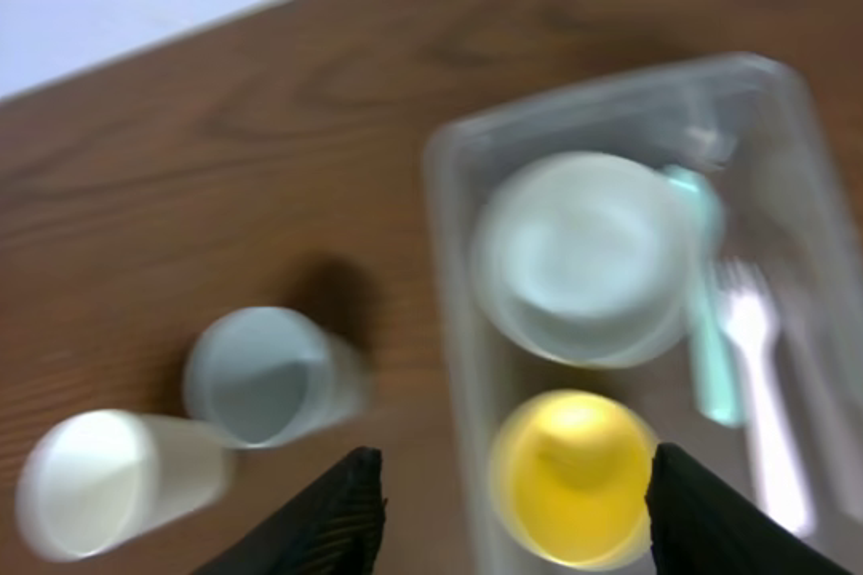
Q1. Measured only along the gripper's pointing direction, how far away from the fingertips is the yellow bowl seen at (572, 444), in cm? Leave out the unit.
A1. 13.4

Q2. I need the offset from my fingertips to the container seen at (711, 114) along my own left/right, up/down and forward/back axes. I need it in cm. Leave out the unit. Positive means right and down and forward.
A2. (11.0, -3.5, 21.6)

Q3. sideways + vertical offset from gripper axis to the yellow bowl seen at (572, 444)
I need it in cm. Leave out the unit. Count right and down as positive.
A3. (3.6, 11.7)

